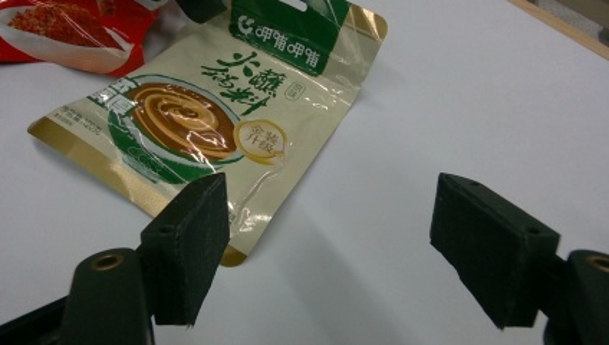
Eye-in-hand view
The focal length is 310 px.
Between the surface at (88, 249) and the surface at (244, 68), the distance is 13 cm.
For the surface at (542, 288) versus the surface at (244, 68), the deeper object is the surface at (244, 68).
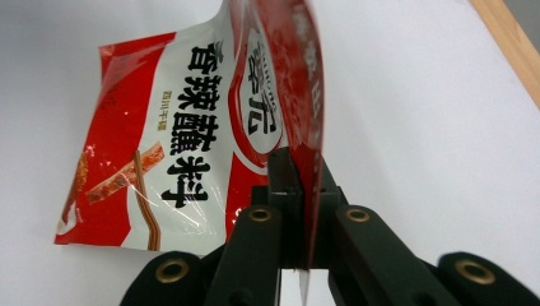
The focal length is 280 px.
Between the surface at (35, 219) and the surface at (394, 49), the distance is 33 cm.
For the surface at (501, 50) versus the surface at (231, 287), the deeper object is the surface at (501, 50).
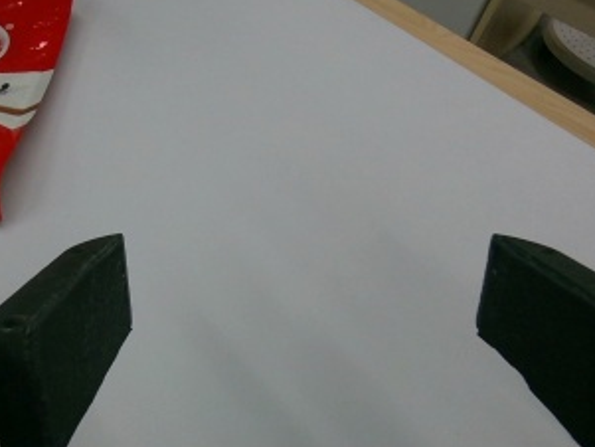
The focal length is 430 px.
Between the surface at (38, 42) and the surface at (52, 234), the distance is 16 cm.
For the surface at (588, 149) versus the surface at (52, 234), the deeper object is the surface at (588, 149).
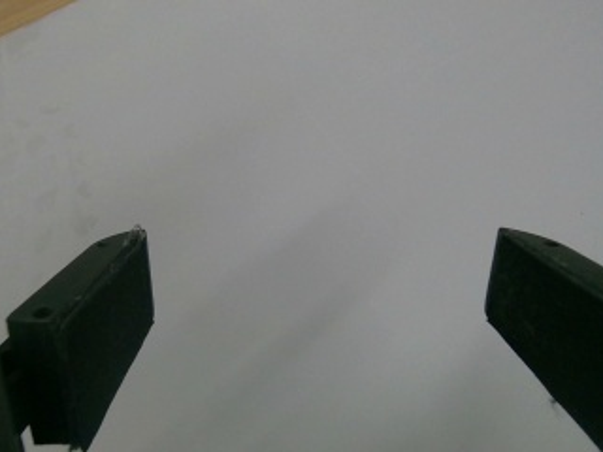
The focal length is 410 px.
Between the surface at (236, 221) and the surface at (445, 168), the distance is 11 cm.
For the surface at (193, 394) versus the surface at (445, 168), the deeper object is the surface at (445, 168).
